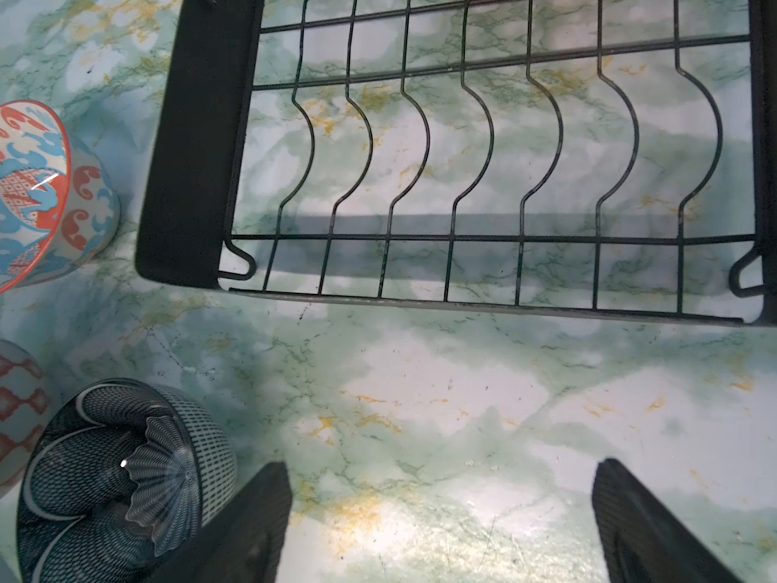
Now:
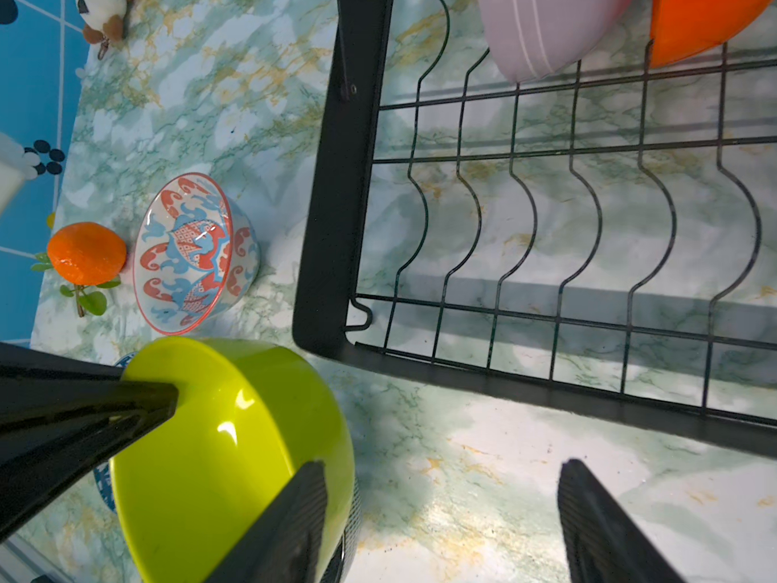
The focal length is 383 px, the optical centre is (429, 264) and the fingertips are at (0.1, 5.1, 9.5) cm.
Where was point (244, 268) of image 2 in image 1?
[90, 214]
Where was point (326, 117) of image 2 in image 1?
[185, 19]
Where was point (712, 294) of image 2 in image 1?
[597, 201]
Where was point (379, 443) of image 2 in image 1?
[262, 409]
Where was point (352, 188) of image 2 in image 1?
[228, 116]
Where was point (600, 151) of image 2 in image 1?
[490, 67]
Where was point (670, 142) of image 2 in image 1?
[555, 53]
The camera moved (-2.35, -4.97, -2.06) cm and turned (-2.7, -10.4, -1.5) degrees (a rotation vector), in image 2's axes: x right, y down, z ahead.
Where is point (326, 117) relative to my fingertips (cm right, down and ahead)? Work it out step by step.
In image 1: (185, 19)
Lens distortion: small
With the camera's turn undone = (185, 19) rotated by (2.7, 10.4, 1.5) degrees = (274, 11)
Shift in y = 11 - 117 = -106 px
Pixels from centre = 11 - 264 = -253 px
Depth = (focal length · move down - pixels from centre · move ahead) / shift = (383 · (-4.97) - (-253) · (-2.06)) / (-106) = (-1903.51 - 521.18) / (-106) = -2424.69 / (-106) = 22.9 cm
Right of the camera ≈ -6.2 cm
Down from the camera ≈ -8.2 cm
Offset = (right, down, depth) - fingertips = (-6.2, -8.2, 22.9) - (0.1, 5.1, 9.5) = (-6.3, -13.3, 13.4) cm
Between the fingers? no
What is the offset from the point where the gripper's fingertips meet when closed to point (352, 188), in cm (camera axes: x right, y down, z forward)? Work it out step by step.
In image 1: (228, 116)
Lens distortion: small
With the camera's turn undone = (228, 116) rotated by (2.7, 10.4, 1.5) degrees = (311, 102)
Shift in y = 102 - 188 = -86 px
Pixels from centre = 102 - 264 = -162 px
Depth = (focal length · move down - pixels from centre · move ahead) / shift = (383 · (-4.97) - (-162) · (-2.06)) / (-86) = (-1903.51 - 333.72) / (-86) = -2237.23 / (-86) = 26.0 cm
Right of the camera ≈ -5.2 cm
Down from the camera ≈ -4.9 cm
Offset = (right, down, depth) - fingertips = (-5.2, -4.9, 26.0) - (0.1, 5.1, 9.5) = (-5.3, -10.0, 16.5) cm
Between the fingers? no
